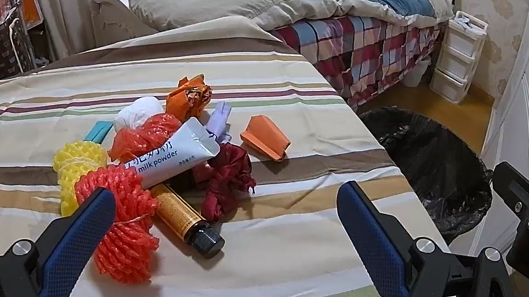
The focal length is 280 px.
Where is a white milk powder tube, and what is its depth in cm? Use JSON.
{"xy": [171, 159], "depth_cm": 20.7}
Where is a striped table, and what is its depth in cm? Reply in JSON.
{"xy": [267, 282], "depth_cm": 16.5}
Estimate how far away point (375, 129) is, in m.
0.446
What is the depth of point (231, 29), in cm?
47.3
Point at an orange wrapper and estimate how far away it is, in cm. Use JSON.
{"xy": [189, 96], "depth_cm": 29.1}
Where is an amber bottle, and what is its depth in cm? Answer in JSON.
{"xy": [187, 221], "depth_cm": 18.7}
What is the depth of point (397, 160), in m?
0.443
